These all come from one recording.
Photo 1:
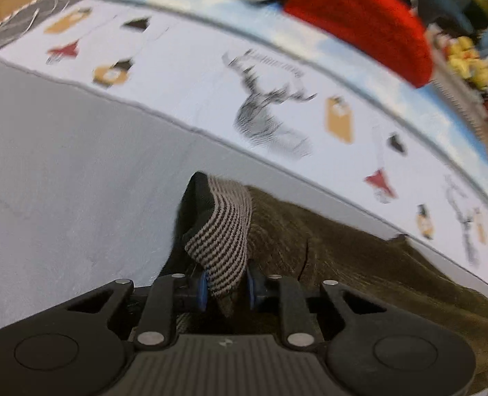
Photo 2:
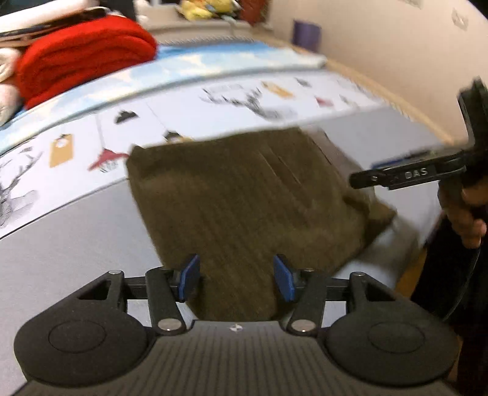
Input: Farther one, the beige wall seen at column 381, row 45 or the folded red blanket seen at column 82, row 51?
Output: the beige wall
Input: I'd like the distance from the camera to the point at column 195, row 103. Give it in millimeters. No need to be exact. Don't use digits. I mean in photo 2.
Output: five hundred fifty-one millimetres
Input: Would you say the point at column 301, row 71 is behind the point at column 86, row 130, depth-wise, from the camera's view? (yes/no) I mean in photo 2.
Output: yes
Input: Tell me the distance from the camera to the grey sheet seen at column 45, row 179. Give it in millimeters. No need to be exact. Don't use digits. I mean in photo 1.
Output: two hundred thirty-four millimetres
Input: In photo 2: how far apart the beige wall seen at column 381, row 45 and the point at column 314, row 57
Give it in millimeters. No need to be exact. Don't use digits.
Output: five hundred fifteen millimetres
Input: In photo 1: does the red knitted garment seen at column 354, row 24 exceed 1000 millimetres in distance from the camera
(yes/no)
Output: no
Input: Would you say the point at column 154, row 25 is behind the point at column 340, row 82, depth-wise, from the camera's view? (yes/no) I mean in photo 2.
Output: yes
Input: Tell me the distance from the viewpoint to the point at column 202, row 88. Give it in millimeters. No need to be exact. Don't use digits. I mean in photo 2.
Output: six hundred twenty-seven millimetres
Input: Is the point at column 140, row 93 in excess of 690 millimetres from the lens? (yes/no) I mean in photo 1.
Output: no
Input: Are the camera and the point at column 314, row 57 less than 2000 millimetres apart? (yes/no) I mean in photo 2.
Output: yes
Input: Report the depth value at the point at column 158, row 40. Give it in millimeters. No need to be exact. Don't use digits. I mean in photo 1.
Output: four hundred eighteen millimetres
